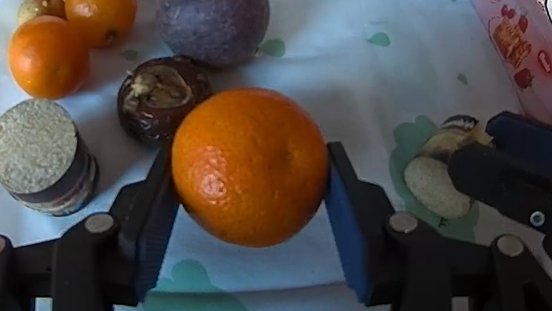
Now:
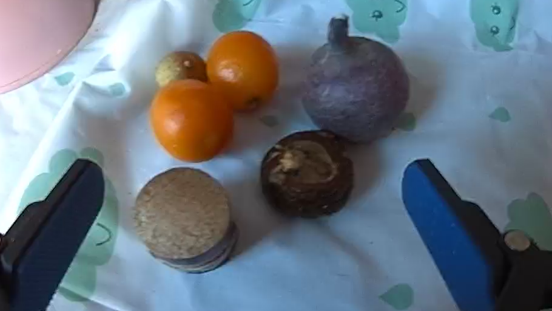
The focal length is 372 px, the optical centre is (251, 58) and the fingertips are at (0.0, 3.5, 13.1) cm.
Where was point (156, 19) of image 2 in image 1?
out of view
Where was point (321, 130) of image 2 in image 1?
[176, 56]
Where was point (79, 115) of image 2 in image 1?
out of view
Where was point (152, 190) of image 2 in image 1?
[4, 126]
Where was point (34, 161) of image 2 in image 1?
out of view
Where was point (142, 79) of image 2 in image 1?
[5, 25]
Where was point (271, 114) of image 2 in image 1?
[132, 49]
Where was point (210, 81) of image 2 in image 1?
[68, 18]
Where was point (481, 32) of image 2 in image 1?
out of view
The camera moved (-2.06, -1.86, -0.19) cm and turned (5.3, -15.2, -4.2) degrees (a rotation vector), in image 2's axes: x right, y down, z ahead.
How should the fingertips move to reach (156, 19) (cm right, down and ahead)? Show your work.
Same point in image 1: out of view, so can't triangulate
Estimated depth: about 20.7 cm
Right of the camera = (x - centre x) * depth / focal length = (156 - 251) * 20.7 / 372 = -5.3 cm
Down from the camera = (y - centre y) * depth / focal length = (19 - 58) * 20.7 / 372 = -2.2 cm
Offset = (right, down, depth) - fingertips = (-5.3, -2.2, 20.7) - (0.0, 3.5, 13.1) = (-5.3, -5.7, 7.6) cm
Would the fingertips close on that exact spot? no
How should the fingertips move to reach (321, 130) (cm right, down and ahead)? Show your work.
Same point in image 1: (176, 56)
Lens distortion: small
Without the rotation = (176, 56) rotated by (-5.3, 15.2, 4.2) degrees = (275, 89)
Shift in x = 275 - 321 = -46 px
Pixels from centre = 275 - 251 = 24 px
Depth = (focal length * move right - pixels from centre * move ahead) / shift = (372 * (-2.06) - 24 * (-0.19)) / (-46) = (-766.32 - (-4.56)) / (-46) = -761.76 / (-46) = 16.6 cm
Right of the camera = (x - centre x) * depth / focal length = (321 - 251) * 16.6 / 372 = 3.1 cm
Down from the camera = (y - centre y) * depth / focal length = (130 - 58) * 16.6 / 372 = 3.2 cm
Offset = (right, down, depth) - fingertips = (3.1, 3.2, 16.6) - (0.0, 3.5, 13.1) = (3.1, -0.3, 3.5) cm
Would the fingertips close on that exact spot? no
